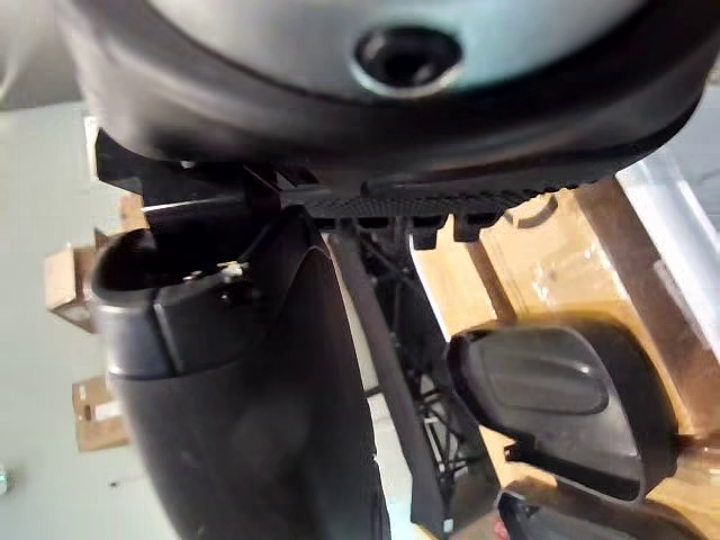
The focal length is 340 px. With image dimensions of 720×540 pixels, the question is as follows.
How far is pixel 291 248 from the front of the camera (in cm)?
6.9

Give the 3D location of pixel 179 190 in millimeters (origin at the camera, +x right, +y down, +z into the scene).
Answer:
(-34, -16, 62)

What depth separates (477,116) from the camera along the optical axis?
0.05 meters

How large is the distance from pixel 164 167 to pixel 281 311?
3.4 cm

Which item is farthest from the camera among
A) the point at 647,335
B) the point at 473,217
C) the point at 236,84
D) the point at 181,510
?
the point at 647,335

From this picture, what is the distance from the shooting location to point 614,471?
254mm

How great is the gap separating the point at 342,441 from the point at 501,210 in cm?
7.5

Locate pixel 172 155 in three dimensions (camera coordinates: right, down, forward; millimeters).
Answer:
(-35, -21, 60)

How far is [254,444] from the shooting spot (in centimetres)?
6.4

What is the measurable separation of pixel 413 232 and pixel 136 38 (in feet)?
0.29

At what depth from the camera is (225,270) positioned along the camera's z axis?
5.6 centimetres

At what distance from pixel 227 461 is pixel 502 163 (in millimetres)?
74

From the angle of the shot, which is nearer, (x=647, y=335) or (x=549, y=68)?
(x=549, y=68)

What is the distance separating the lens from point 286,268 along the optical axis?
0.07 m

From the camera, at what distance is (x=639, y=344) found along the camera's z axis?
22.5cm

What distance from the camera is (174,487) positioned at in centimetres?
6.6

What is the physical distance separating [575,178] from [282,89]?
0.06 metres

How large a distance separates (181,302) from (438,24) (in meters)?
0.05

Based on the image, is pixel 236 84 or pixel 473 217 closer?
pixel 236 84

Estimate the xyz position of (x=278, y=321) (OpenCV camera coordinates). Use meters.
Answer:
(-0.016, 0.008, 0.063)

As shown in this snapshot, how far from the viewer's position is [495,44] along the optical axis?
4.5 cm

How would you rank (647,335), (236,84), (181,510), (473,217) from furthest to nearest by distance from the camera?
(647,335), (473,217), (181,510), (236,84)

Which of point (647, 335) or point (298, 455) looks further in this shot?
point (647, 335)
